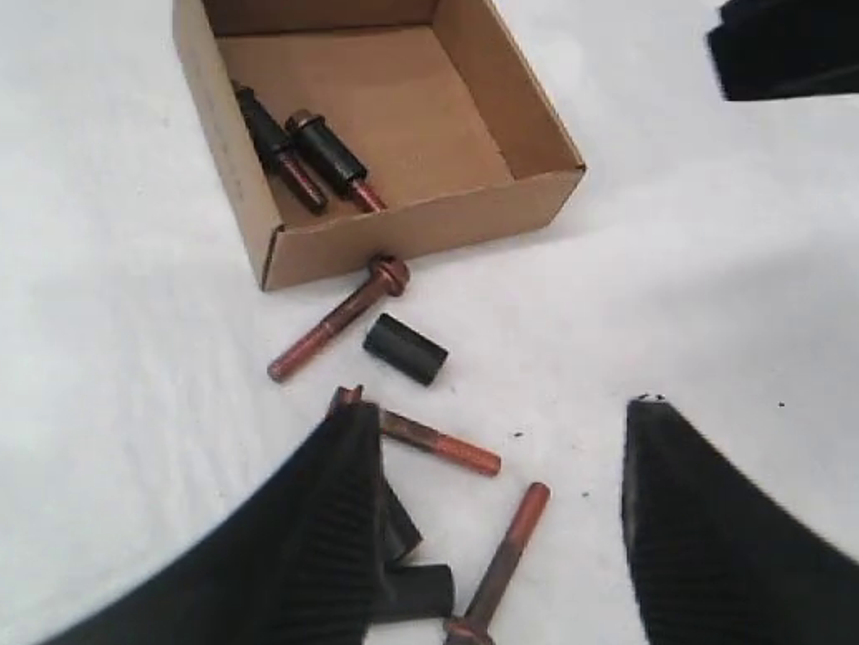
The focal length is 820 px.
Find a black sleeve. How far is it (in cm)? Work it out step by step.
Pixel: (403, 352)
Opposite edges: (370, 328), (439, 371)
Apparent span = sqrt((439 - 370)^2 + (371 - 328)^2) = 81 px
Actual span: about 3.4 cm
Depth = focal length * actual span / apparent span = 820 * 3.4 / 81 = 34.4 cm
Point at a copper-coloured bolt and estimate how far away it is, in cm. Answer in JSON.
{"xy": [440, 445], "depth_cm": 32.8}
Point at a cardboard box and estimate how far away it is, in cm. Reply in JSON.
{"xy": [410, 218], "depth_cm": 34.9}
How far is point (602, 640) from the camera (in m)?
0.316
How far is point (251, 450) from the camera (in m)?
0.314
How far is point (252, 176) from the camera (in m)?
0.324
